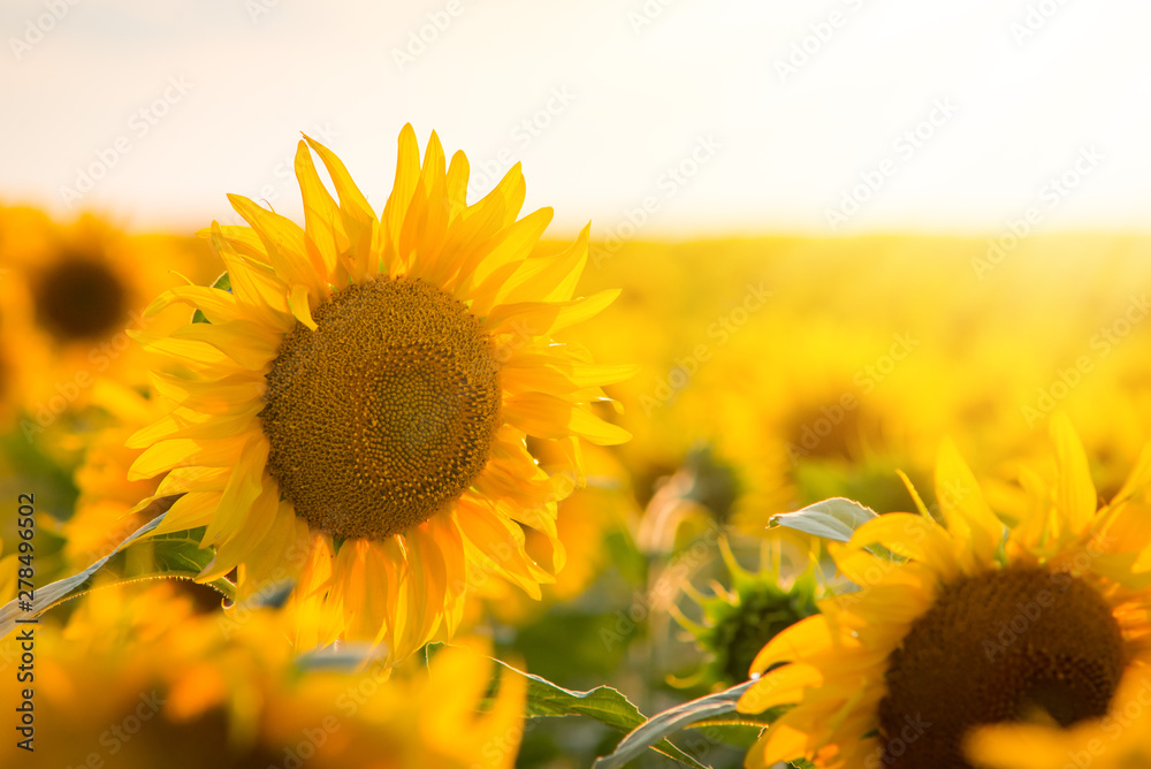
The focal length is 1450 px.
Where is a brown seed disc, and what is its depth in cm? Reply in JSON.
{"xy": [380, 408], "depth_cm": 66.5}
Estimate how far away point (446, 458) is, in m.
0.680
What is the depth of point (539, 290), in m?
0.687
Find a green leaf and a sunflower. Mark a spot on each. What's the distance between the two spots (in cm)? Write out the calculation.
Green leaf: pixel (826, 518), depth ≈ 61.6 cm
Sunflower: pixel (378, 397), depth ≈ 66.6 cm
Offset across the image ≈ 20.4 cm
Depth offset = 66.6 - 61.6 = 5.0 cm
Total distance = sqrt(offset across the image^2 + depth offset^2) = sqrt(20.4^2 + 5.0^2) = 21.0 cm
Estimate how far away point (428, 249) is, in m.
0.676
